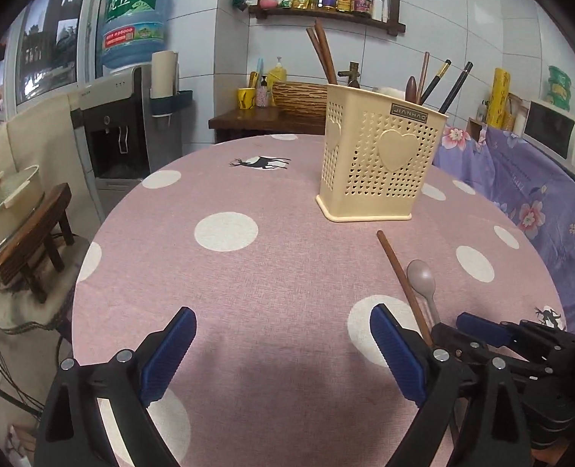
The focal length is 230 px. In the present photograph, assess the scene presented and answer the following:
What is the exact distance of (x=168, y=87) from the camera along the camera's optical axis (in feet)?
1.869

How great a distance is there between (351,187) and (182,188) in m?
0.239

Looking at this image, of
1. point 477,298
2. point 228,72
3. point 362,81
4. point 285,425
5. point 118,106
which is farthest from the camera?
point 362,81

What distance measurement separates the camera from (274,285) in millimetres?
195

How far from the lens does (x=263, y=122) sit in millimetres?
758

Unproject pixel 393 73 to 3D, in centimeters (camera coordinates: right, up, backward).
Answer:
(55.2, 83.9, -90.7)

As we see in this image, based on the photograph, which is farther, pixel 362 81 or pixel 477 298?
pixel 362 81

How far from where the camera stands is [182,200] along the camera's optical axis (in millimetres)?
293

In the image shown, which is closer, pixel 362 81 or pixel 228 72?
pixel 228 72

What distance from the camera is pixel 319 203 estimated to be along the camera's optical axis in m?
0.301

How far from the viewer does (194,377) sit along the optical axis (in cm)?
12.3

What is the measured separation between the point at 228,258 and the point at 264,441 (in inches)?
6.31

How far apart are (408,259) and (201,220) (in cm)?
24.0

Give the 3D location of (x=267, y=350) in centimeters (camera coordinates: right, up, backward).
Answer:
(-1.4, -8.1, -14.6)

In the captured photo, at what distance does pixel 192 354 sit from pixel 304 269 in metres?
0.122

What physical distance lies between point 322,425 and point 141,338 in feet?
0.466

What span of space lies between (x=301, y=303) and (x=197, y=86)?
0.929 meters

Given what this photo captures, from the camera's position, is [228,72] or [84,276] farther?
[228,72]

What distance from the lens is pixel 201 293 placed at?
0.179 metres

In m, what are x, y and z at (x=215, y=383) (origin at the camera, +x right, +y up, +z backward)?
(-0.047, -0.097, -0.122)

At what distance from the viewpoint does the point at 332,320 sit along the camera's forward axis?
0.170m

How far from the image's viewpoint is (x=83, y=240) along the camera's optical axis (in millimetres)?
381

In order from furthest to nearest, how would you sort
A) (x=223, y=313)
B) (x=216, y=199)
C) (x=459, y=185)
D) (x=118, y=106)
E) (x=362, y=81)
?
(x=362, y=81) → (x=118, y=106) → (x=459, y=185) → (x=216, y=199) → (x=223, y=313)
